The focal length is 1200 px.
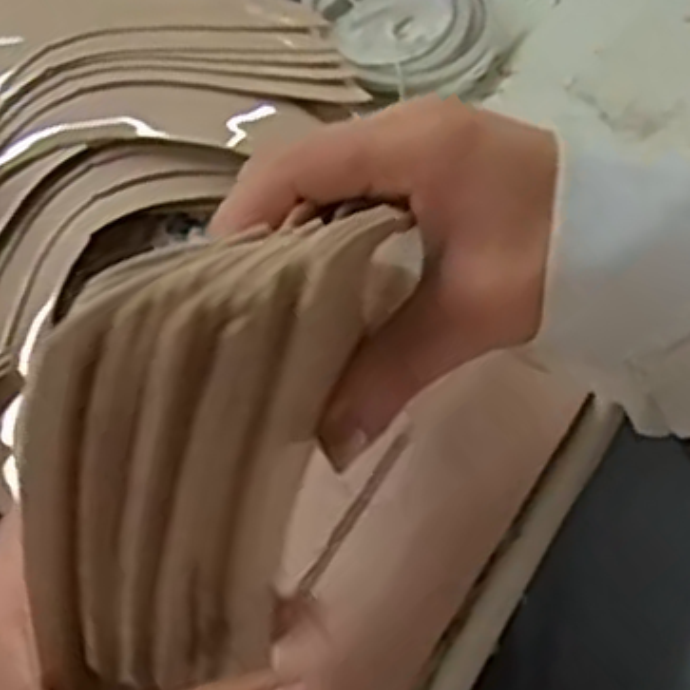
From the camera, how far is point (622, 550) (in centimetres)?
53.3

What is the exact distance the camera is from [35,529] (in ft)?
0.860

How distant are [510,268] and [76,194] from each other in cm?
21.4

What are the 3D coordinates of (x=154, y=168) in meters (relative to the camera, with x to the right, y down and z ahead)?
(-0.075, -0.071, 0.481)

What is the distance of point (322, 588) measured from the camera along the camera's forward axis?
40.8 centimetres

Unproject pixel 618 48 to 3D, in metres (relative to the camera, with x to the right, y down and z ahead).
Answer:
(0.131, -0.142, 0.561)

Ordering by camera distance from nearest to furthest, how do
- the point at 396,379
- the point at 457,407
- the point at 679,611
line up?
the point at 396,379
the point at 457,407
the point at 679,611

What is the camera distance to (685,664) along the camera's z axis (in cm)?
51.8

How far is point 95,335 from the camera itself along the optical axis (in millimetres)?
250

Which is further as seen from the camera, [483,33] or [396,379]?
[483,33]

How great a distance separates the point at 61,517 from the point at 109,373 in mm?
35

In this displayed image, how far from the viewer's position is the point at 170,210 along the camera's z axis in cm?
47.8

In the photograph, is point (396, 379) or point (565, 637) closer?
point (396, 379)

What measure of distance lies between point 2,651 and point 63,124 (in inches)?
9.70

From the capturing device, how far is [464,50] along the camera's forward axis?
558 mm

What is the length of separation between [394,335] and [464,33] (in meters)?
0.281

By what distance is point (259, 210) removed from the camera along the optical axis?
1.053 feet

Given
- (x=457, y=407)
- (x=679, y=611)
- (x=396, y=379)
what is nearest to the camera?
(x=396, y=379)

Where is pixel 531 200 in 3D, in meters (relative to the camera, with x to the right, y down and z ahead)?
(0.051, -0.040, 0.324)

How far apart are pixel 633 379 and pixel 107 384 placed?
186 mm

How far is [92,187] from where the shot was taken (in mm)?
475

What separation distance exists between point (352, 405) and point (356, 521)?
0.103 meters
